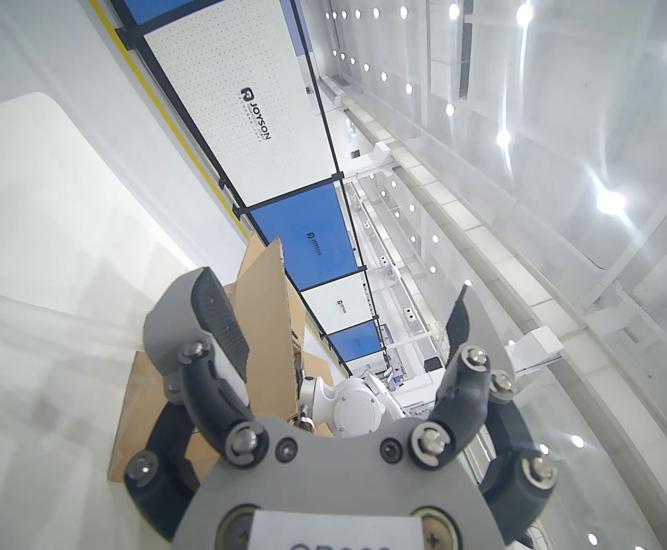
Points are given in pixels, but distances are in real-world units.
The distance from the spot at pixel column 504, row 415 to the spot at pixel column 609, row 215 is 5.26 metres.
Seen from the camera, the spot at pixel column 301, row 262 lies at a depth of 3.31 metres.
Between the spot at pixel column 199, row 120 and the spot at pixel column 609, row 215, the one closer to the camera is the spot at pixel column 199, row 120.
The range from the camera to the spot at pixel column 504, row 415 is 0.07 metres.
